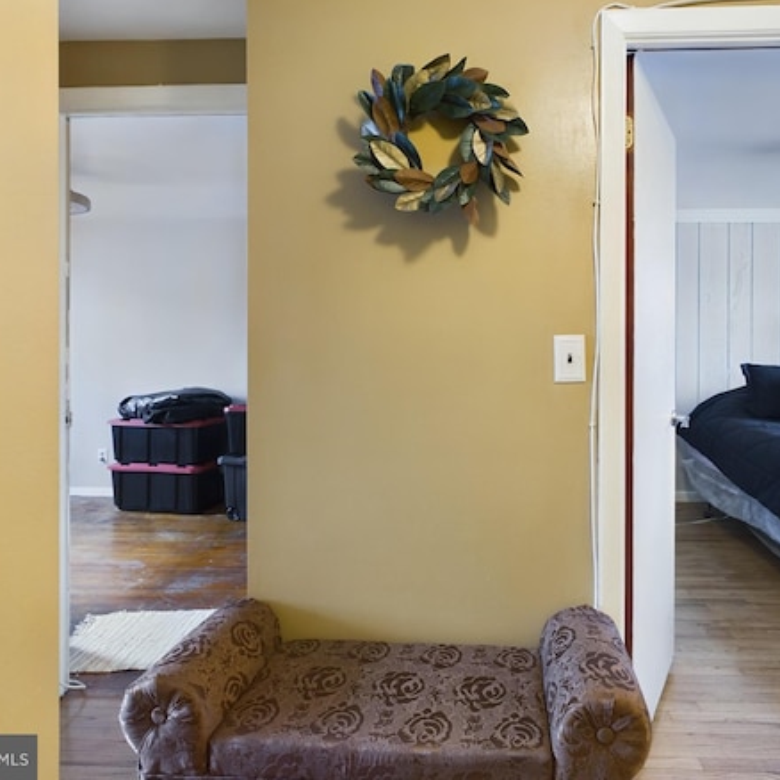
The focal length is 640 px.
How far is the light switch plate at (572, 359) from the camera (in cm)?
177.0
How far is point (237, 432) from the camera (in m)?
4.523
